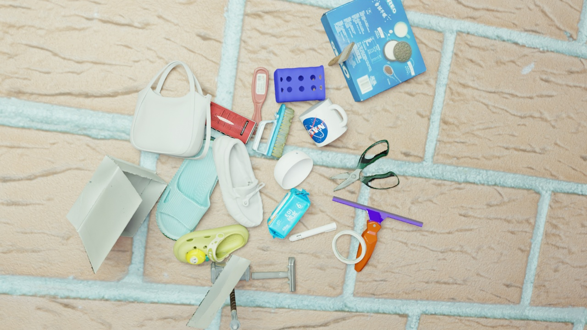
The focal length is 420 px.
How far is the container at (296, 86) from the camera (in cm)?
104.1
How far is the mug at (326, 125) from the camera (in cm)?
104.8
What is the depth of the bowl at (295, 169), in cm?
106.2
